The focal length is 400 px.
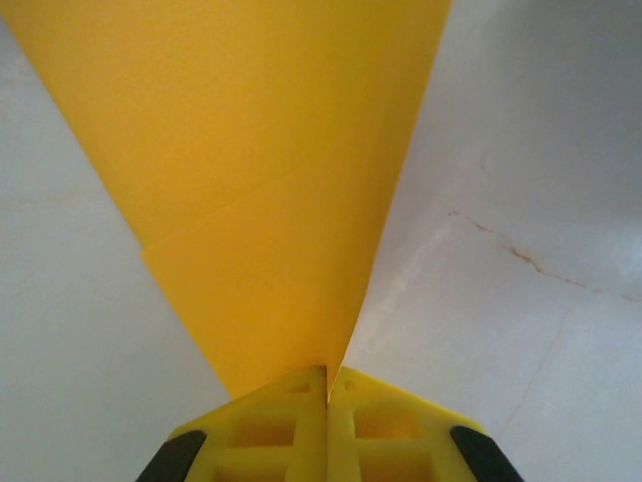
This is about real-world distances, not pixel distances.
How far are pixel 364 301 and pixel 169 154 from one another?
0.206ft

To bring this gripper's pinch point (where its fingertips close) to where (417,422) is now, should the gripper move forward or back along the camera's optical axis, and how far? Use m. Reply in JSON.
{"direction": "back", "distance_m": 0.027}

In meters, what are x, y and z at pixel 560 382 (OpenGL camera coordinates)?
(0.078, -0.046, -0.128)

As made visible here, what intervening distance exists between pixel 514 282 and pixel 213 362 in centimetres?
9.1

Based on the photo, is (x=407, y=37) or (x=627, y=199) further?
(x=627, y=199)

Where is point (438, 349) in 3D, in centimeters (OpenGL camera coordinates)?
(3.4, -3.2, -11.6)

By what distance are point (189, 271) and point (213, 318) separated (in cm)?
1.3

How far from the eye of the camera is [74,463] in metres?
0.093

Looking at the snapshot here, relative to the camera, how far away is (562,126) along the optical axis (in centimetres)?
12.2

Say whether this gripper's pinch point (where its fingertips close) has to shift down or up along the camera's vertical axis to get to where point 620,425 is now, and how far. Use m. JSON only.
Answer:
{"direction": "down", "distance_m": 0.029}

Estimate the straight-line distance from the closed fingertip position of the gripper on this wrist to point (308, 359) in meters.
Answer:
0.012

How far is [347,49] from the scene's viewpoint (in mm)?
103

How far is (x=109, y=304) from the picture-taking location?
9.3 centimetres

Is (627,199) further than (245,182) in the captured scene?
Yes

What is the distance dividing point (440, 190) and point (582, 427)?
9.6 cm

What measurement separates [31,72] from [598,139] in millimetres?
158

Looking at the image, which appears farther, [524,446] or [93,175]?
[524,446]

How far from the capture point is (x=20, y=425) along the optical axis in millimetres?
90

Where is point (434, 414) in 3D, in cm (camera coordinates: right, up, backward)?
(2.0, -3.0, -6.8)

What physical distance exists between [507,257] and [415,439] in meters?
0.074

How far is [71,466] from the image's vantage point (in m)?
0.093

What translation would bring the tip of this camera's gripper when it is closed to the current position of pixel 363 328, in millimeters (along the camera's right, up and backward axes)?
(10, 10, -16)

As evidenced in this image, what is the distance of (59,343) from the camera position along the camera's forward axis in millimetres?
91

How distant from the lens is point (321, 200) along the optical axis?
0.103 meters

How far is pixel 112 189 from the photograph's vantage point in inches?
3.58
